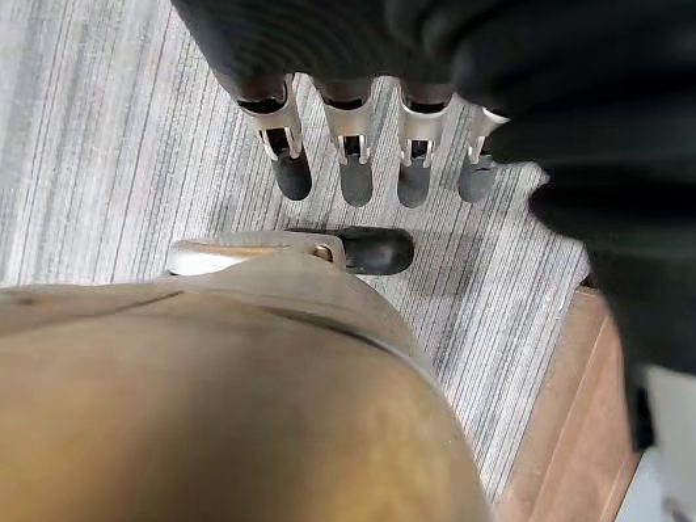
[INFO] front-most of the surface at 375,461, the surface at 631,464: the surface at 375,461
[INFO] distance camera to the surface at 456,17: 58 millimetres
[INFO] camera-to-surface at 203,131 distance: 555 millimetres
[INFO] less depth (the surface at 265,13 vs the surface at 401,260): the surface at 265,13
[INFO] direct distance the surface at 456,17–the surface at 203,131: 556 millimetres
[INFO] d(the surface at 401,260, the surface at 265,13): 483 millimetres
[INFO] measured depth of the surface at 484,236: 538 millimetres
